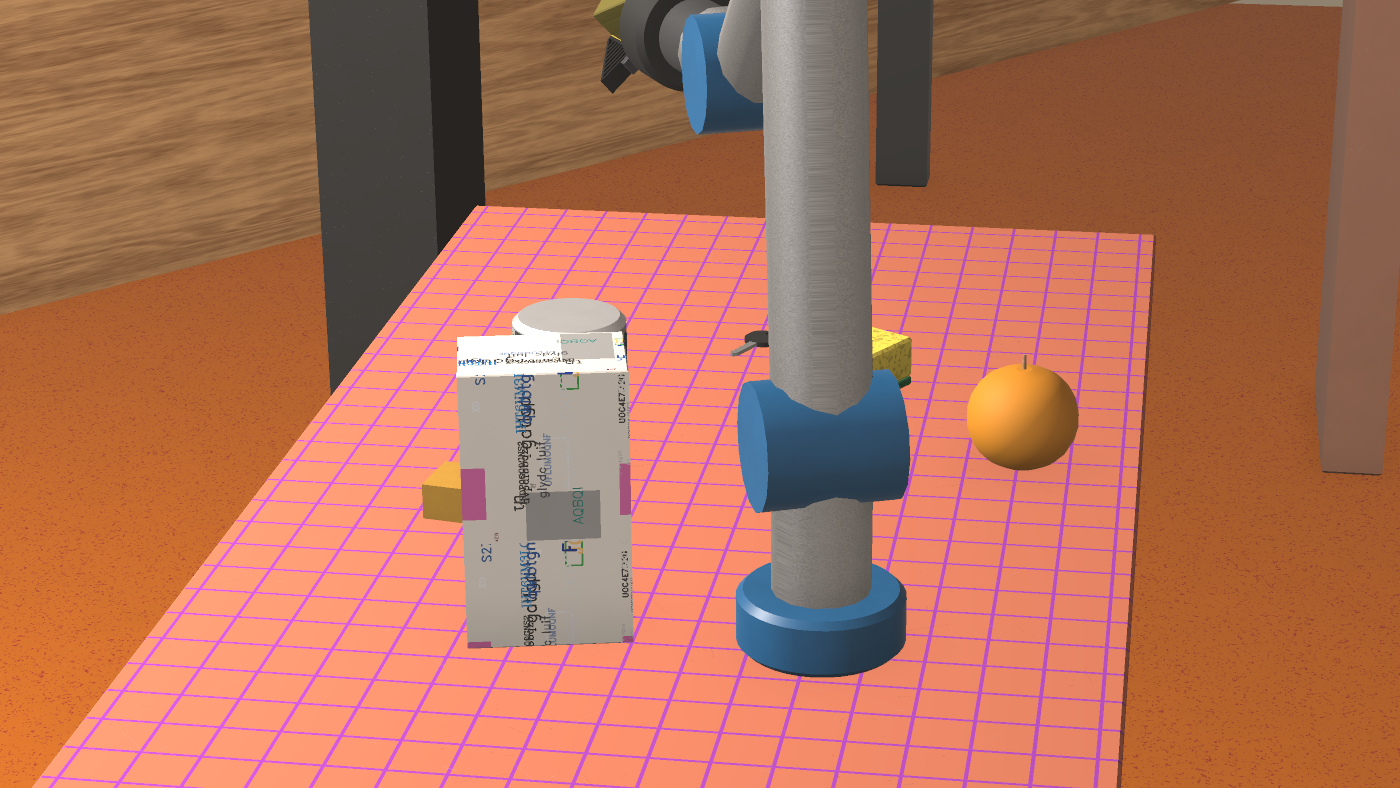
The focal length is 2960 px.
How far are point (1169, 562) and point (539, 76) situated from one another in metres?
1.85

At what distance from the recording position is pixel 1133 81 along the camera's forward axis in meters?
5.74

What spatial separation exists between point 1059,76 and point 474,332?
3719 mm

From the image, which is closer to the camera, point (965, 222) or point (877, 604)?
point (877, 604)

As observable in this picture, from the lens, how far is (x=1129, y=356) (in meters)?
2.15

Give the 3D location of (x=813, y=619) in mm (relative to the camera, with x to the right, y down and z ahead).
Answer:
(64, 127, 1664)

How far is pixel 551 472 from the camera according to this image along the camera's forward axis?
5.495ft

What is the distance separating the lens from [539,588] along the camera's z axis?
170.0 cm

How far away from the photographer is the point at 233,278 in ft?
15.39

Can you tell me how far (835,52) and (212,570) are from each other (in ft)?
1.72

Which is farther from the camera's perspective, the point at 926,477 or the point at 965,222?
the point at 965,222

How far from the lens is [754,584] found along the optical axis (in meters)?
1.71

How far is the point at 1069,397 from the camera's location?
193.1 centimetres

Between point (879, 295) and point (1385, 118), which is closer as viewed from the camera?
point (879, 295)

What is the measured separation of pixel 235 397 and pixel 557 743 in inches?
105.42

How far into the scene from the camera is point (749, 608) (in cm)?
168.3

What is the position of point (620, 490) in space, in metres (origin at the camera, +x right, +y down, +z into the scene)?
(-0.045, 0.055, 1.682)
